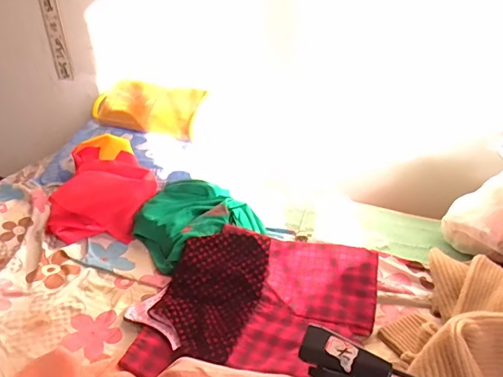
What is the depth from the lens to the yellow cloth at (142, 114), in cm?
119.9
